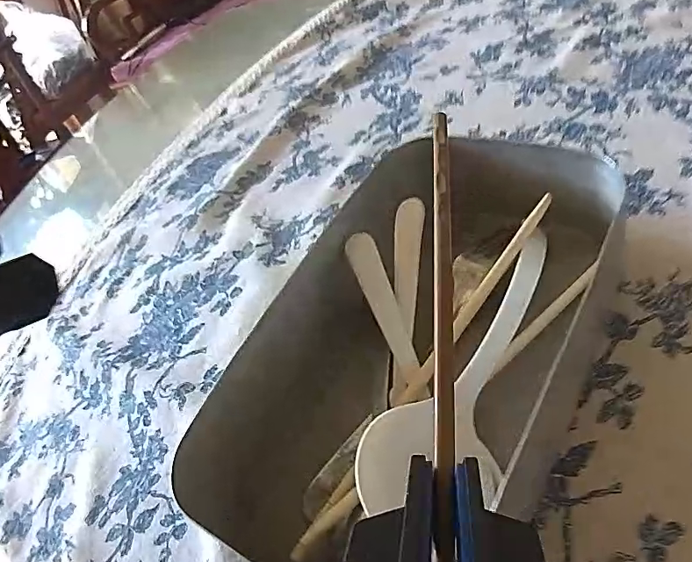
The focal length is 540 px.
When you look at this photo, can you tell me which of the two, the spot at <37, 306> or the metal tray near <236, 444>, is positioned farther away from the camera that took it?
the metal tray near <236, 444>
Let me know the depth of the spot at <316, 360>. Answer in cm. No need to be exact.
approx. 25 cm
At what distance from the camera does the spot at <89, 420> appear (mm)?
approx. 320 mm
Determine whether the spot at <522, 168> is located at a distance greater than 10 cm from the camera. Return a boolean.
true
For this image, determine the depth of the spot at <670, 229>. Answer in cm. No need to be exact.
approx. 24 cm
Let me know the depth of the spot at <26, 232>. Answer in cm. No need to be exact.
approx. 61 cm
